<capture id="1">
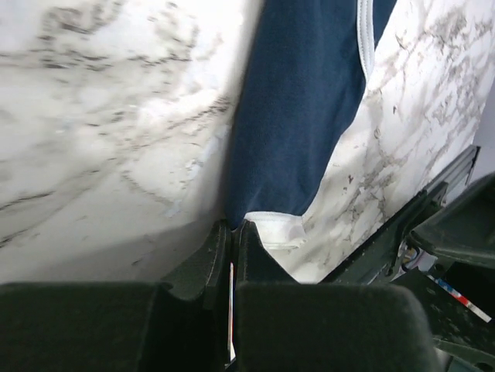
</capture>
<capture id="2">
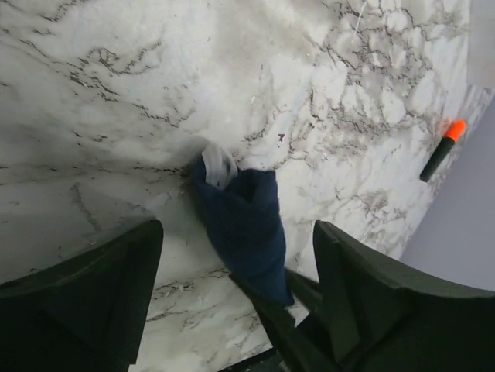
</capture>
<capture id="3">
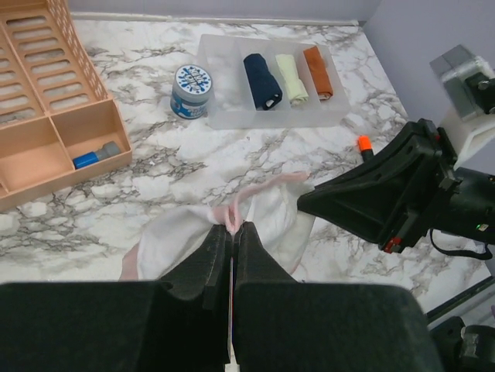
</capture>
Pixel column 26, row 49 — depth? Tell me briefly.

49.0 centimeters from the camera.

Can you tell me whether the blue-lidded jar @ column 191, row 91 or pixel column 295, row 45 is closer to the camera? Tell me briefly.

It's the blue-lidded jar @ column 191, row 91.

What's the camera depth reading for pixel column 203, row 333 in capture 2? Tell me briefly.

Maybe 23.0 centimeters.

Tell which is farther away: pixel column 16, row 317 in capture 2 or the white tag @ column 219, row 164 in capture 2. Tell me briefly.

The white tag @ column 219, row 164 in capture 2.

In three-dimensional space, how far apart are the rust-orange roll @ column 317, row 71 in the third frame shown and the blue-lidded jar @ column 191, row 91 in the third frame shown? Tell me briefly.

approx 29.0 centimeters

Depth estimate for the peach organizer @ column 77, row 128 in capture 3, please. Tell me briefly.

Maybe 43.3 centimeters.

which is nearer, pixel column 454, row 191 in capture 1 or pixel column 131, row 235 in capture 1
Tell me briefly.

Pixel column 131, row 235 in capture 1 is nearer the lens.

